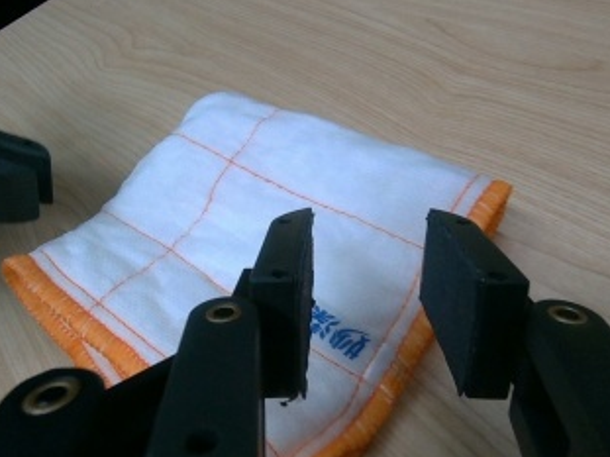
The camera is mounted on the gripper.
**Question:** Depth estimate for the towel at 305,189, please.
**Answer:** The camera is 16.7 centimetres from the towel at 305,189.

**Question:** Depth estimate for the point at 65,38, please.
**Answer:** The camera is 37.6 centimetres from the point at 65,38.

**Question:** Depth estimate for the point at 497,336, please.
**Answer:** The camera is 7.3 centimetres from the point at 497,336.

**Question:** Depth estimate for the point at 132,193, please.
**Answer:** The camera is 19.2 centimetres from the point at 132,193.

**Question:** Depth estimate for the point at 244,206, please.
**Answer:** The camera is 17.1 centimetres from the point at 244,206.

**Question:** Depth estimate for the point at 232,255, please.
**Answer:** The camera is 16.2 centimetres from the point at 232,255.

